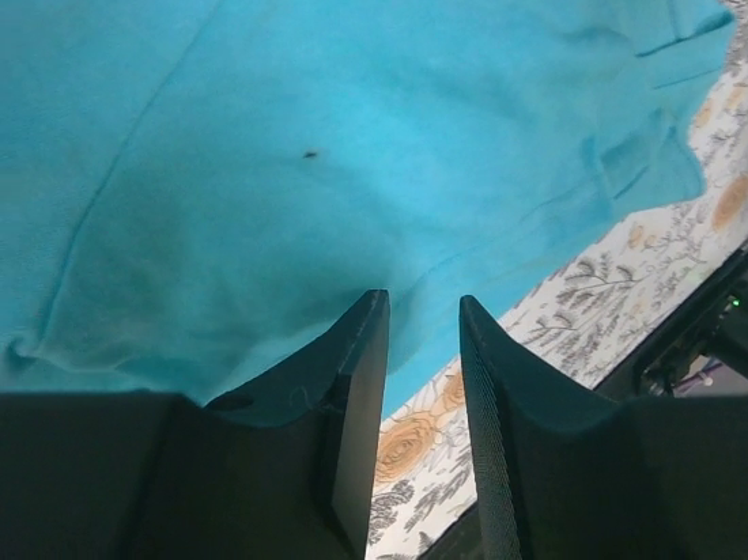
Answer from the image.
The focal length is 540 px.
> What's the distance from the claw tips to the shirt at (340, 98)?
0.059m away.
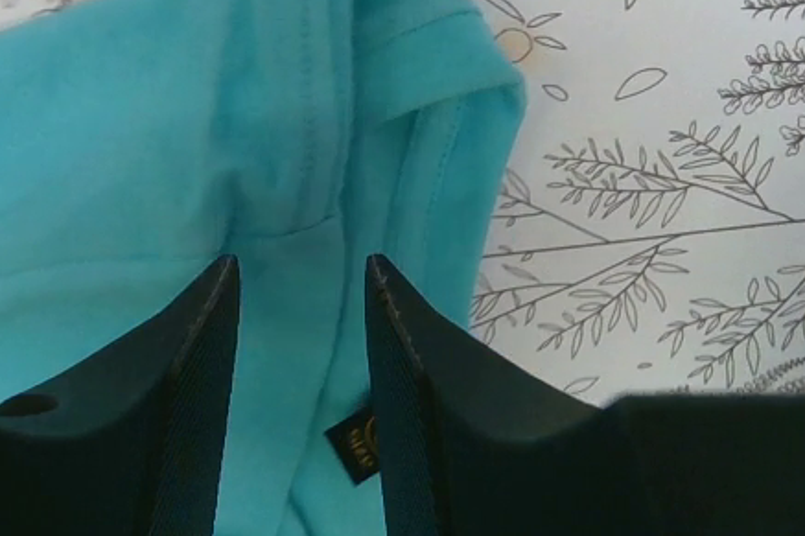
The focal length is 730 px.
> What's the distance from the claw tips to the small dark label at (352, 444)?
0.056m away.
